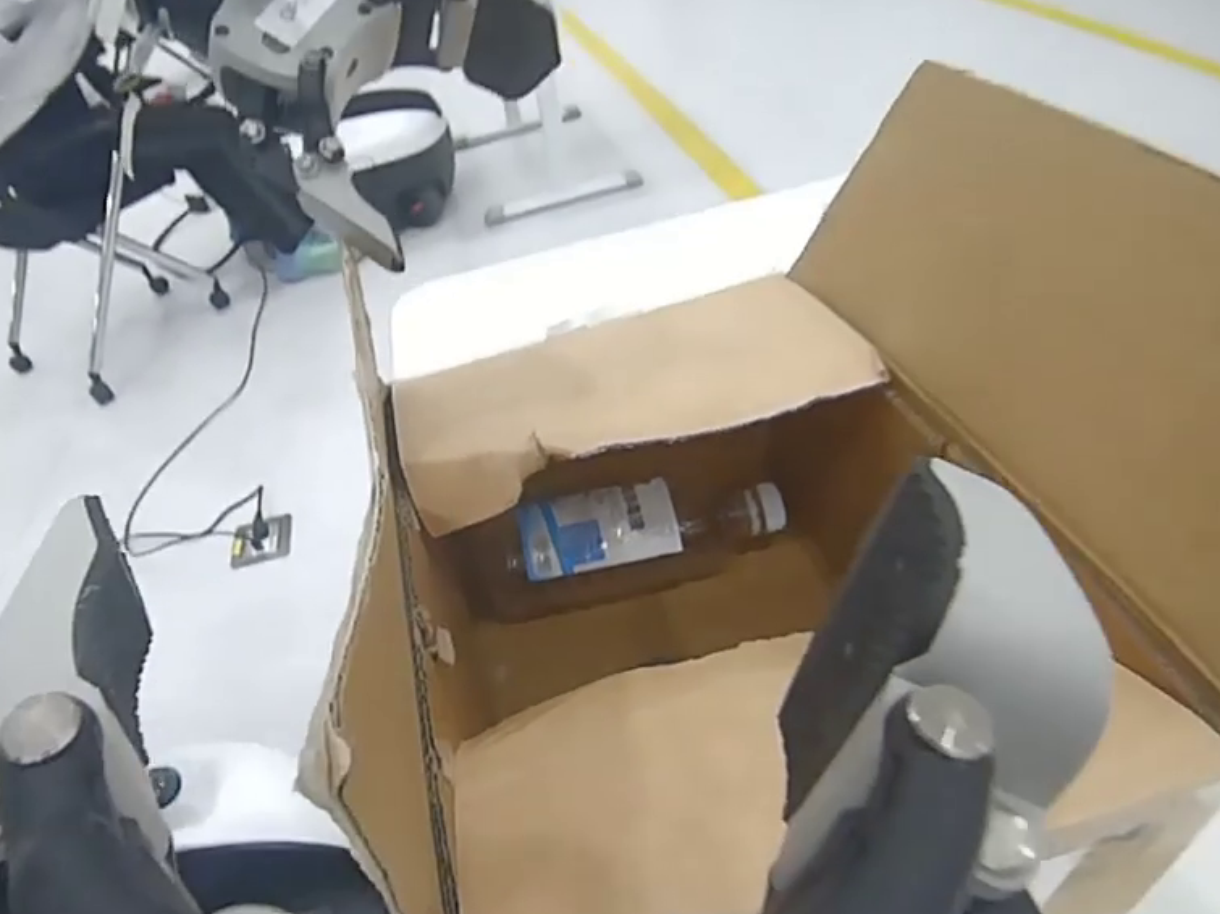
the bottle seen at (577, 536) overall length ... 17.3 cm.
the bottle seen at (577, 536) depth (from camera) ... 45.1 cm.
